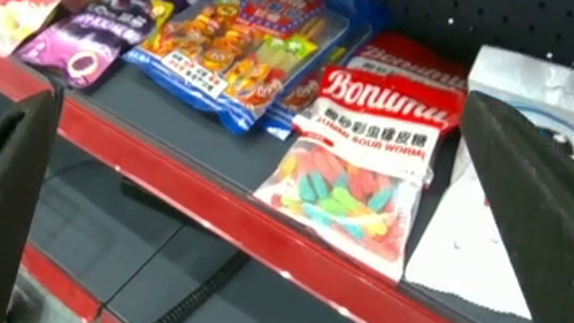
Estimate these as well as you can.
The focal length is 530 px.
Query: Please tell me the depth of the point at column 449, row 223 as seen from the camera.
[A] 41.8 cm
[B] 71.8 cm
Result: A
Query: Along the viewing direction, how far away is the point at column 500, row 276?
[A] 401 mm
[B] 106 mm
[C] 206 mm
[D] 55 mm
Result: A
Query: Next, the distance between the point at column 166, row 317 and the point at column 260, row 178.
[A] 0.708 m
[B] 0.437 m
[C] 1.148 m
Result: B
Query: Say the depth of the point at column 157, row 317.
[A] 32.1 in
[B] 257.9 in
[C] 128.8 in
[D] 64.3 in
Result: A
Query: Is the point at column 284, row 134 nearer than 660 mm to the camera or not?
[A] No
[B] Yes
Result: B
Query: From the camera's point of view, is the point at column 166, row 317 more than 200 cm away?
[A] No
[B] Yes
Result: A
